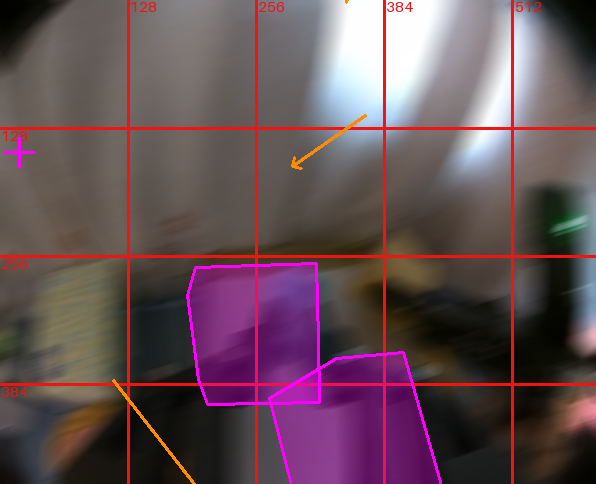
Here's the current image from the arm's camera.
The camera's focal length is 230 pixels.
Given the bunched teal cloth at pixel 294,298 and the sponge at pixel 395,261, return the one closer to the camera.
the bunched teal cloth
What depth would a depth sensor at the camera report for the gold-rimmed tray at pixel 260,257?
8.7 inches
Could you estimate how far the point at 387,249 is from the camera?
6.7 inches
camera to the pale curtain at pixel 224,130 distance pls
4.6 inches
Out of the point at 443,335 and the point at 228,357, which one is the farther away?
the point at 443,335
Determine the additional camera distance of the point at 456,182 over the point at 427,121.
3.4 inches
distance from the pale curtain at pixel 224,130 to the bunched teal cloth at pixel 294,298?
4.1 inches
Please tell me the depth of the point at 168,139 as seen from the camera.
4.3 inches
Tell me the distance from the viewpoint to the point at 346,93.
4.9 inches
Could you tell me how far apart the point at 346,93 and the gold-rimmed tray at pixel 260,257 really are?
6.4 inches
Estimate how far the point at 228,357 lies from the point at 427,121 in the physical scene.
8.7 inches
